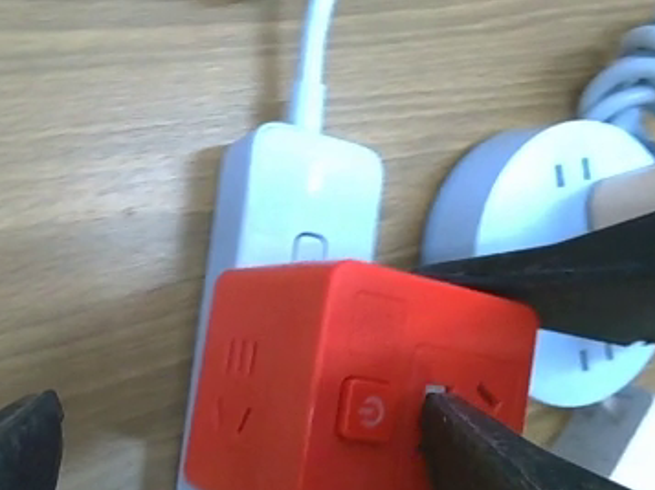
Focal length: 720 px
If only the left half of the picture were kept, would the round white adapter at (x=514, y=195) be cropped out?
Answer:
yes
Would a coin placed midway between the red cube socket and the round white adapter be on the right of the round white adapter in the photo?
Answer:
no
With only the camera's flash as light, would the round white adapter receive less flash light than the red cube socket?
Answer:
yes
